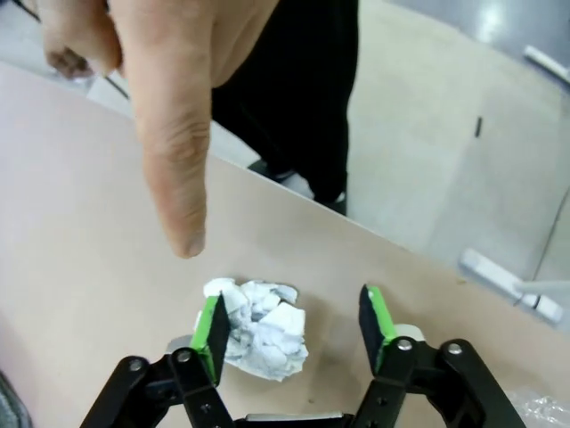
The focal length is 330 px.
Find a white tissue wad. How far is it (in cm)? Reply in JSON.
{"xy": [259, 329], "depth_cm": 15.8}
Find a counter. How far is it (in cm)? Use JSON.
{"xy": [88, 267], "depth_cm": 20.2}
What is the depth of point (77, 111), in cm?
23.5
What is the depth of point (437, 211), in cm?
101.8
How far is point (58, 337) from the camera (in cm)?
19.8
